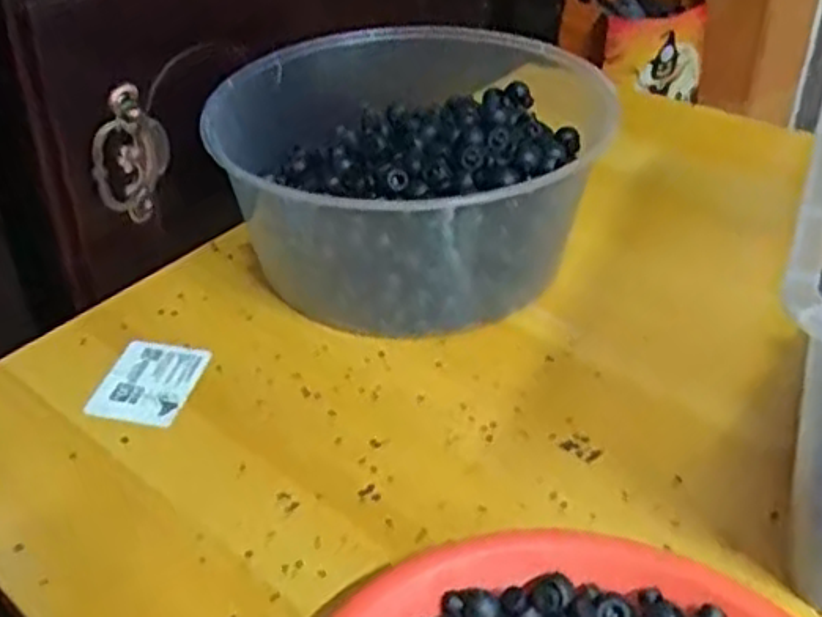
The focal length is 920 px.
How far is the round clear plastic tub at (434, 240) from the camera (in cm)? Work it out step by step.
Edges: (200, 128), (618, 128)
Real span ≈ 26.6 cm
Span in pixels = 618 − 200 = 418 px
Distance = focal length × real span ÷ span in pixels = 920 × 26.6 ÷ 418 = 58.5 cm
